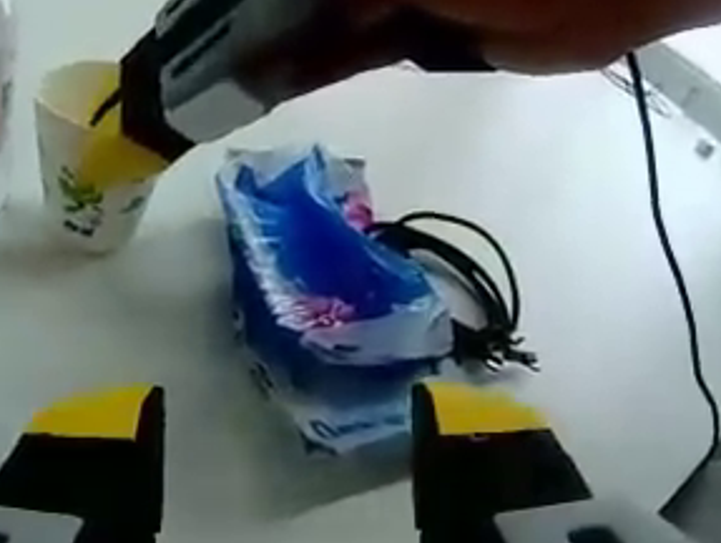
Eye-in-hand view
Prompt: What's the range from the camera to the point at (684, 152)?
Response: The image puts the point at (684, 152) at a depth of 111.0 cm.

Prompt: How far does the point at (16, 187) lie from the point of view of this shot?
Response: The image puts the point at (16, 187) at a depth of 25.2 cm.

Prompt: distance camera the blue tissue pack at (317, 300)
Response: The z-distance from the camera to the blue tissue pack at (317, 300) is 24.7 cm.

